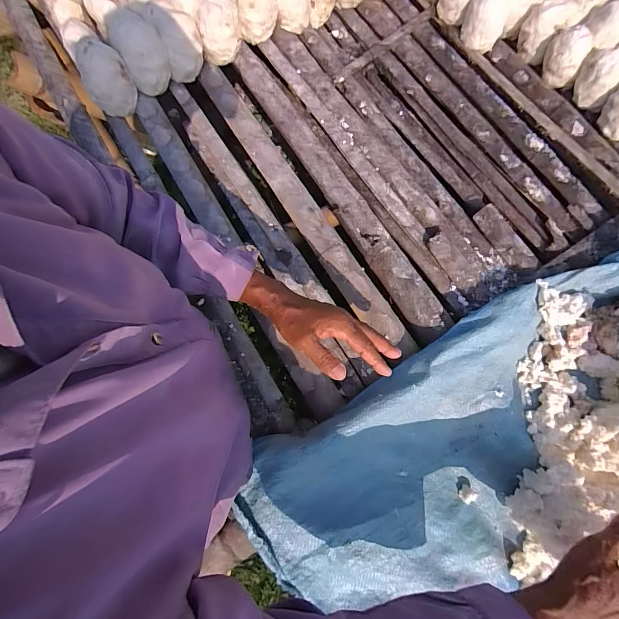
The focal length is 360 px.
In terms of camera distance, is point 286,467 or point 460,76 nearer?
point 286,467

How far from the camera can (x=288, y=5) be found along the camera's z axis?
0.696 meters

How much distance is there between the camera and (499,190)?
2.169 ft

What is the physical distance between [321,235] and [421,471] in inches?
15.46

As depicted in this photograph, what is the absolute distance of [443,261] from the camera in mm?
598

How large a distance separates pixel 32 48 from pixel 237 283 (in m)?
0.717

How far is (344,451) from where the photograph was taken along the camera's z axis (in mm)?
463

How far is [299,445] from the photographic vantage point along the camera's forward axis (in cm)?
45.8

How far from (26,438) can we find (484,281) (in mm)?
617

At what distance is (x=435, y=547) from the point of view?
46.3 centimetres

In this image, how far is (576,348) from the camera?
0.533 meters

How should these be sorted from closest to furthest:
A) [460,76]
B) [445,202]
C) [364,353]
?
1. [364,353]
2. [445,202]
3. [460,76]

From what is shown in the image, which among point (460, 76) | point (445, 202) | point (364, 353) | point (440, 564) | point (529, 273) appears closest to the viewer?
point (364, 353)

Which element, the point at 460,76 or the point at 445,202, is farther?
the point at 460,76

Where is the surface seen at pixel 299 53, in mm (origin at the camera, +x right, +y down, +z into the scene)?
(-21, -521, 727)

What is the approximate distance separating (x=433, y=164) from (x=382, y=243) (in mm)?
240

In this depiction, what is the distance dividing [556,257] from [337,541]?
0.552 m

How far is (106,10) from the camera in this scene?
0.677m

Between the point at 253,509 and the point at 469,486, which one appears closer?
the point at 253,509

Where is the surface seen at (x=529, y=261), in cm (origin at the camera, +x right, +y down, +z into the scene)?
(37.0, -8.1, 59.3)

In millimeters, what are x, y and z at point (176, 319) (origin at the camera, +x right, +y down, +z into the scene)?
(-119, 9, 324)

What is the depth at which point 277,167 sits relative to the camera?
2.145 ft

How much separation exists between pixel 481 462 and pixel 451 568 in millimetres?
140
